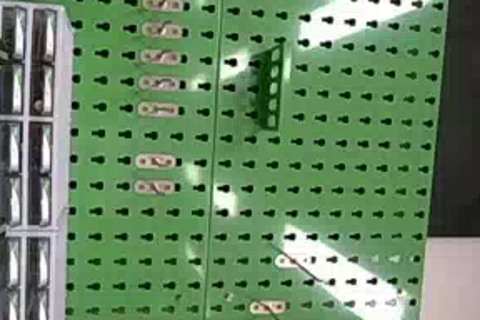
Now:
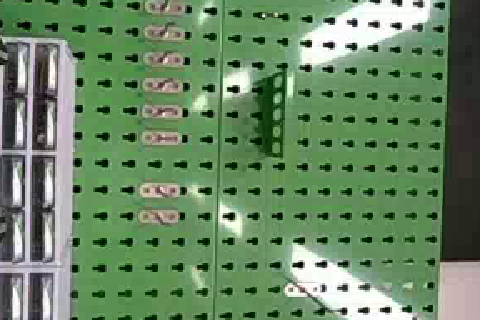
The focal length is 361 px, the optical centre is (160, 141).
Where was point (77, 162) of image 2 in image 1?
[74, 132]
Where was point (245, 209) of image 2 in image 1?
[240, 181]
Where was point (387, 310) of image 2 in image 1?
[374, 282]
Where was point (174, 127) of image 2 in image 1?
[171, 99]
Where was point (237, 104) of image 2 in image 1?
[234, 77]
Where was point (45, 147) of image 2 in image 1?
[42, 113]
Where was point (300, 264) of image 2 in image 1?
[292, 236]
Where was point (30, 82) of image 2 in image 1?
[28, 48]
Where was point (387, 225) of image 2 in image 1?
[377, 200]
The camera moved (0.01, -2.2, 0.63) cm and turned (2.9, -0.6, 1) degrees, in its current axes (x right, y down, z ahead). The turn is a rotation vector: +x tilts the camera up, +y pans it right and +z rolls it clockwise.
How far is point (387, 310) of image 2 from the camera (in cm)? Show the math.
In image 1: (374, 282)
Lens distortion: small
With the camera's turn undone = (374, 282) rotated by (-2.9, 0.6, -1) degrees = (386, 301)
Shift in y = 301 - 310 = -9 px, too small to triangulate
Depth ≈ 84.8 cm
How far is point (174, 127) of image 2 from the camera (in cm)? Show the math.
In image 1: (171, 99)
Lens distortion: small
With the camera's turn undone = (171, 99) rotated by (-2.9, 0.6, -1) degrees = (174, 117)
Shift in y = 117 - 127 = -10 px
Pixels from centre = 117 - 141 = -24 px
Depth = (focal length * move down - pixels from centre * move ahead) / shift = (361 * (-2.2) - (-24) * 0.63) / (-10) = (-794.2 - (-15.12)) / (-10) = -779.08 / (-10) = 77.9 cm
